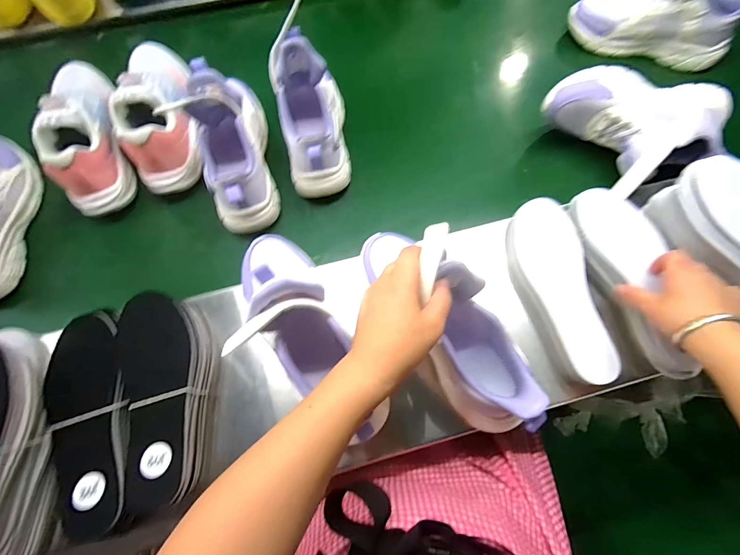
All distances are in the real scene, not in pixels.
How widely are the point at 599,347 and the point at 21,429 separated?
59.2cm

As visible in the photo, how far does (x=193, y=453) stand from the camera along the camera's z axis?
36.1 centimetres

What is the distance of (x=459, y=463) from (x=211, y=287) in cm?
39.9

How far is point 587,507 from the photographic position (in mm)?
1014

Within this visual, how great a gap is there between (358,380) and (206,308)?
26.7 centimetres

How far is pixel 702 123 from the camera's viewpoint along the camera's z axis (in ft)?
1.557

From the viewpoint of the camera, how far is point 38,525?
0.344m

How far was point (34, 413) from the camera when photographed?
34.4 centimetres

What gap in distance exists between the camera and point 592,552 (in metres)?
0.989

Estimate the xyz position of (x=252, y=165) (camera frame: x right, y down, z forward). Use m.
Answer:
(-0.151, -0.144, 0.454)

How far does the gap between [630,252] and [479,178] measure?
0.736 feet

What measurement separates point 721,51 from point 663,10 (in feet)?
0.409

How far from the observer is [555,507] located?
42.7cm

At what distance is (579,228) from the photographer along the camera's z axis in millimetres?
442

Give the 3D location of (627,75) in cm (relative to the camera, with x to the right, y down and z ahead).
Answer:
(35.3, -27.7, 48.5)

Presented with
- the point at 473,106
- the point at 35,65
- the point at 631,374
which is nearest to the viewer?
the point at 631,374

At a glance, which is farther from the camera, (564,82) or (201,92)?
(564,82)

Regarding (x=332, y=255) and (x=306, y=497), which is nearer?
(x=306, y=497)

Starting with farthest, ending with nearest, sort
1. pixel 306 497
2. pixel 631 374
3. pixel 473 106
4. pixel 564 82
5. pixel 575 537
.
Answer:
pixel 575 537 > pixel 473 106 > pixel 564 82 > pixel 631 374 > pixel 306 497

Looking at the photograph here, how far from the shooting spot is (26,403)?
336 millimetres

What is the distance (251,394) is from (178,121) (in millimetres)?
376

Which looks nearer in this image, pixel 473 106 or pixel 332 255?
pixel 332 255

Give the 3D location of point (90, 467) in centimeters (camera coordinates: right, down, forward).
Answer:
(-27.0, 18.3, 34.0)
